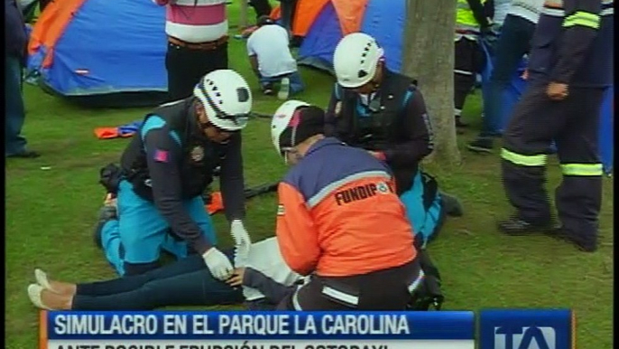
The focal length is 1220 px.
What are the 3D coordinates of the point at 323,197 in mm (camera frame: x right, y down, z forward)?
(52, 86, 4543)

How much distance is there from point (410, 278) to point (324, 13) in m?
6.73

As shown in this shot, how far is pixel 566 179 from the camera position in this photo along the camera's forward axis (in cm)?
646

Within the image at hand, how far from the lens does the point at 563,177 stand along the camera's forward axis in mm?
6547

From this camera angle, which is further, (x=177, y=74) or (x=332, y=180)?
(x=177, y=74)

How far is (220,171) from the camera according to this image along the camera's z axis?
5.95 metres

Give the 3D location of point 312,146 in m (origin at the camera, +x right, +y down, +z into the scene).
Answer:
(0.01, -0.11, 4.74)

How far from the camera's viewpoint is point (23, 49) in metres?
8.39

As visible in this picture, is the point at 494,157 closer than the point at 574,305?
No

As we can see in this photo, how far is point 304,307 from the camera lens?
184 inches

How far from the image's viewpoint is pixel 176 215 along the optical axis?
5562 mm

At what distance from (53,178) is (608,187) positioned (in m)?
3.57

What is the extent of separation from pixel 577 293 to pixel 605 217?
4.23 feet

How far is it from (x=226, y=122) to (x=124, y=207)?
0.88 meters

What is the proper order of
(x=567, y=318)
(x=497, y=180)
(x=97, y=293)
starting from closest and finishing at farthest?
(x=567, y=318) → (x=97, y=293) → (x=497, y=180)

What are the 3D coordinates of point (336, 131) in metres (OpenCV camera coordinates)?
(0.14, -0.22, 6.34)

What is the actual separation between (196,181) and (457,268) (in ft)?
4.62

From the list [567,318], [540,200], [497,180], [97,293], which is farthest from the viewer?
[497,180]

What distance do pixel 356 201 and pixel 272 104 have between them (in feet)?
19.3

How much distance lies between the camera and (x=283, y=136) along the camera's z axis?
489 cm

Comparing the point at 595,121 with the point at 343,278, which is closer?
the point at 343,278

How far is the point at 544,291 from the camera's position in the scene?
19.3 ft

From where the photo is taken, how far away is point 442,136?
7898 mm
